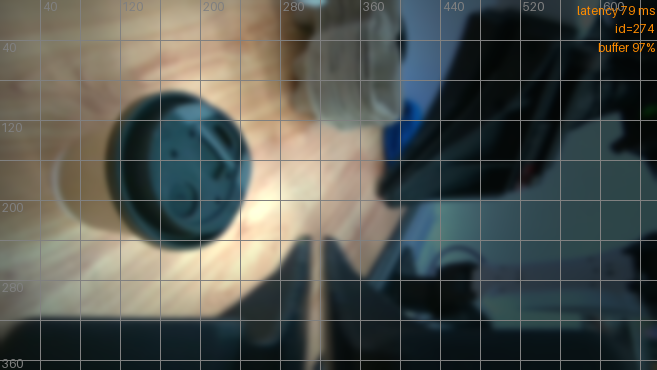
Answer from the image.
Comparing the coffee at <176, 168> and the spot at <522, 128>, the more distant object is the spot at <522, 128>.
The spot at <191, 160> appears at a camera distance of 214 millimetres.
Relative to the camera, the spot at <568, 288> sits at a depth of 501 millimetres.
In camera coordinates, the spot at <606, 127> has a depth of 721 millimetres.
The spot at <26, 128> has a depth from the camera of 236 millimetres.
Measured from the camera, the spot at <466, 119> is 233 millimetres away.
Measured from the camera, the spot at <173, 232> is 209 millimetres away.
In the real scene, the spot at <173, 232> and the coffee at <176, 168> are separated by 33 millimetres, point to point.
